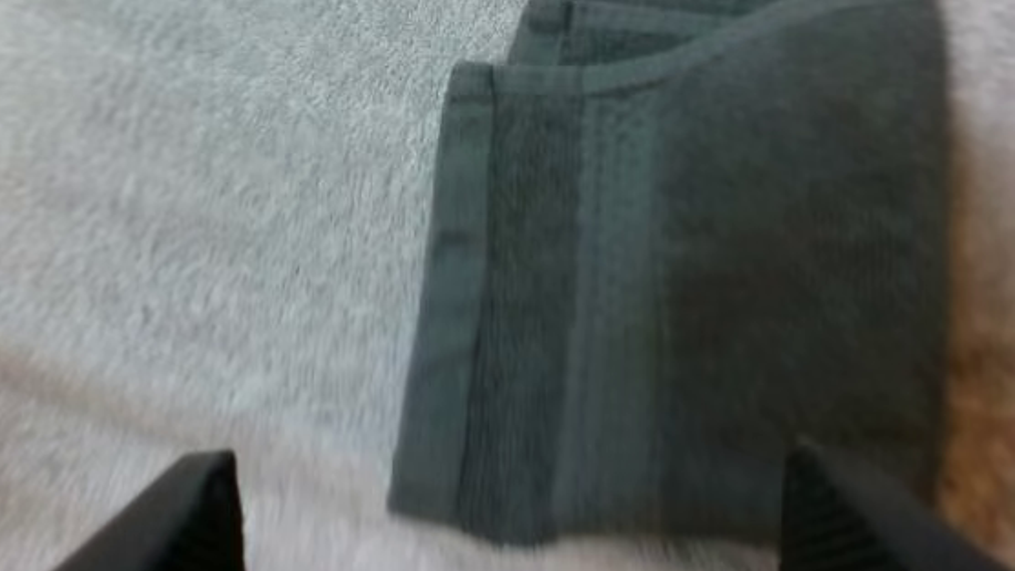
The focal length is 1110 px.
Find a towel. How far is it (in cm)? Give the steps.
Pixel: (689, 232)
Opposite edges: (428, 252), (946, 260)
Apparent size = sqrt((946 - 428)**2 + (260 - 252)**2) = 518 px
True size ~ 13.8 cm
Distance = focal length * true size / apparent size = 1110 * 13.8 / 518 = 29.6 cm
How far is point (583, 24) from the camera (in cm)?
32.3
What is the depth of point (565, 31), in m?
0.324
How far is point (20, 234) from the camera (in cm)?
38.8
